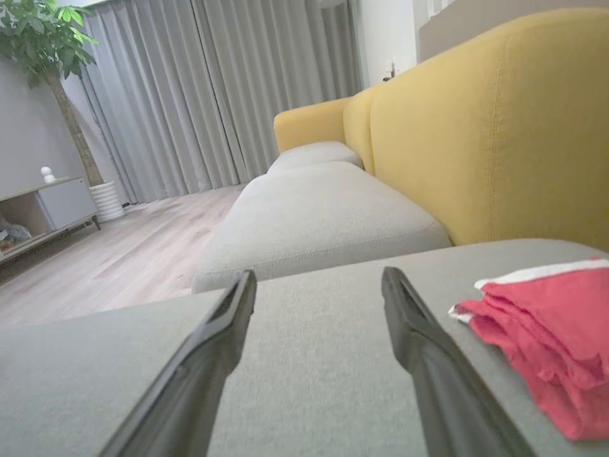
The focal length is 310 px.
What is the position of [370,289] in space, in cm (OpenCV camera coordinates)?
(7.9, 7.2, 36.6)

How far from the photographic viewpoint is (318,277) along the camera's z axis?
436 millimetres

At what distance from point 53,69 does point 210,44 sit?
1429 mm

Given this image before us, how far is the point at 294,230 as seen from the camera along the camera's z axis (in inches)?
27.19

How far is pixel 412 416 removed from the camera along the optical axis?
0.201 metres

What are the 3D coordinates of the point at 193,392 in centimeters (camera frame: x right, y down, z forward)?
(-2.4, 3.6, 6.6)

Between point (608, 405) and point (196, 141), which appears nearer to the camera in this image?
point (608, 405)

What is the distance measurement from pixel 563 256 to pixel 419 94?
56.9 centimetres

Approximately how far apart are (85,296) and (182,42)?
2904mm

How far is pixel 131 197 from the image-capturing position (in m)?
3.846

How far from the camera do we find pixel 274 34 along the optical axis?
10.936ft

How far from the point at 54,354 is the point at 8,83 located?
3.328 meters

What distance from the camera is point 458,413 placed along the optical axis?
0.058m

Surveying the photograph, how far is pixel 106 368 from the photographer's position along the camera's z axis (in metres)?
0.313

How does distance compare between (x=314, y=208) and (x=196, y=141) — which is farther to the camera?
(x=196, y=141)

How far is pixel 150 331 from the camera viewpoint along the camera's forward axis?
1.214ft

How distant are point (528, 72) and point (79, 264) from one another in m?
2.364

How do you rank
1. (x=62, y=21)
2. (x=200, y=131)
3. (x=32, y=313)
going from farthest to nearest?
(x=200, y=131), (x=62, y=21), (x=32, y=313)

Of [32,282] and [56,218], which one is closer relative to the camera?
[32,282]

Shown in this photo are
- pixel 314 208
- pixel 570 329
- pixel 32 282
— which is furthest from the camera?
pixel 32 282

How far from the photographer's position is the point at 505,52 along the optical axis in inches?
19.27

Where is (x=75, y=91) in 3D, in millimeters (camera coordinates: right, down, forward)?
(-2319, -1386, 3293)

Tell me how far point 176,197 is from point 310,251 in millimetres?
3501
